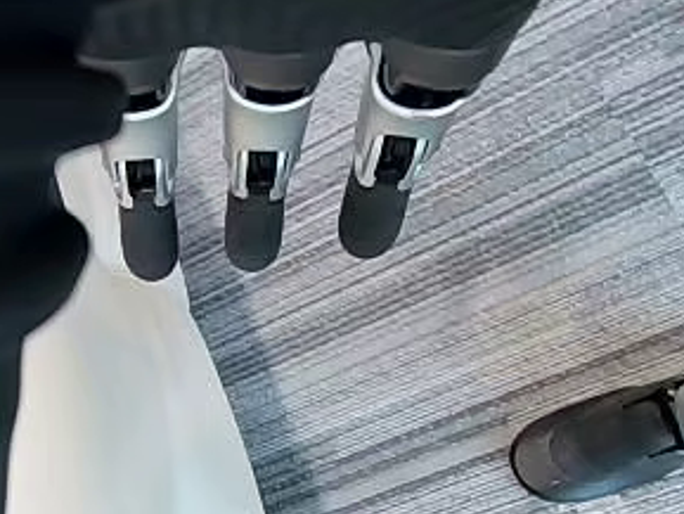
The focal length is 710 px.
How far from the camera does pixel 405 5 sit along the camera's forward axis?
86mm

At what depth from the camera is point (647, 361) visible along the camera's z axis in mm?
576

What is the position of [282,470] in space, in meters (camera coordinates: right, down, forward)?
(-0.049, 0.182, 0.600)

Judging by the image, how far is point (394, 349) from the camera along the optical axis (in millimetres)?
610

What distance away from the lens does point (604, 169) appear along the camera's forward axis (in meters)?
0.618

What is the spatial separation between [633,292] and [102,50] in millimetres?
573

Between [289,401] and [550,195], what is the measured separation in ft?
0.880

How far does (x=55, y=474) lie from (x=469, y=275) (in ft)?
1.293

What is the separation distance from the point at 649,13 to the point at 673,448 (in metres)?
0.344

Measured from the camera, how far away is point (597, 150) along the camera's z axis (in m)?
0.622

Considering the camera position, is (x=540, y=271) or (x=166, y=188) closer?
(x=166, y=188)

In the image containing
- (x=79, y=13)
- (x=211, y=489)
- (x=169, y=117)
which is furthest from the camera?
(x=211, y=489)

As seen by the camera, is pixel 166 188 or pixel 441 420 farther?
pixel 441 420

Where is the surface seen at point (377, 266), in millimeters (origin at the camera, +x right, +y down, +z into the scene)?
(29, 9, 631)

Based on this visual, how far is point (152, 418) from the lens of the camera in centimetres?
43.1

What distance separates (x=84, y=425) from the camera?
1.141 ft

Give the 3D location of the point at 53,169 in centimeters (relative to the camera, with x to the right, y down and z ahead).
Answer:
(-2.5, -0.8, 6.0)

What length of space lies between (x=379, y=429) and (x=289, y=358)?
0.318 ft

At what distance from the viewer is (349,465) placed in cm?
59.1

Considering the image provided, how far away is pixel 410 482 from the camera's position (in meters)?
0.582

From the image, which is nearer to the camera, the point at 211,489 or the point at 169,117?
the point at 169,117

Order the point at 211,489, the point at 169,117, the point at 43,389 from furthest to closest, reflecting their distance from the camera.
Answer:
the point at 211,489
the point at 43,389
the point at 169,117
